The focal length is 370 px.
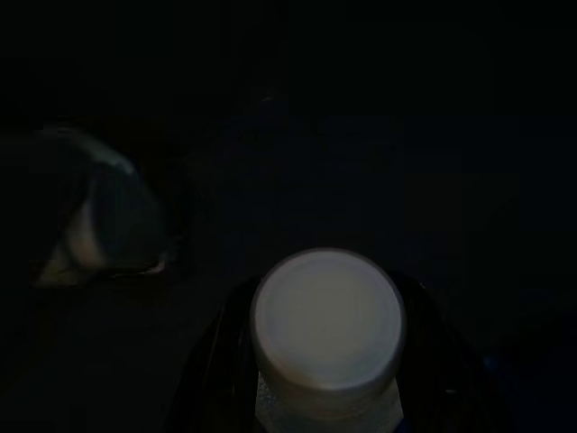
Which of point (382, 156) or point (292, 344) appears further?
point (382, 156)

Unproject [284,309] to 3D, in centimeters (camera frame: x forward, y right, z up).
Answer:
(7.7, 0.0, -2.1)

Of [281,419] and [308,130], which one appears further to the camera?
[308,130]

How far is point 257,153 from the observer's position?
584 millimetres

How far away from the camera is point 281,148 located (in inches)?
23.08

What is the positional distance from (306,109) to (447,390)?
1.804 feet

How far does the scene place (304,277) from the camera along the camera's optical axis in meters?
0.081

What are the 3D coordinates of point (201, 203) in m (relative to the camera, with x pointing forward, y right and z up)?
(0.585, -0.135, 0.010)

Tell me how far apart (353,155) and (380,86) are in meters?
0.117

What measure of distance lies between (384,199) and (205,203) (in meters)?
0.297

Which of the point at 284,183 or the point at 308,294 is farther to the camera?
the point at 284,183

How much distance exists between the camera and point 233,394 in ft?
0.217

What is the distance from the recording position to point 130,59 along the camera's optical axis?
0.542 metres

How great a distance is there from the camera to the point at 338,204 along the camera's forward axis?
60.8 centimetres

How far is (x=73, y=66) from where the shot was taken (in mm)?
535

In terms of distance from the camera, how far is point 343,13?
0.562 metres

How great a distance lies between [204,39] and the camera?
1.801 feet

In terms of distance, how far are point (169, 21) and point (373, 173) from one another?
39.1 cm

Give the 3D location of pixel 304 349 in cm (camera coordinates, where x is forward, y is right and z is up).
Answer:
(7.1, 0.4, -2.8)

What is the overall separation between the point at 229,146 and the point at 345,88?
0.678 ft

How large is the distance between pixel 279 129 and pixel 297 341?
532 mm
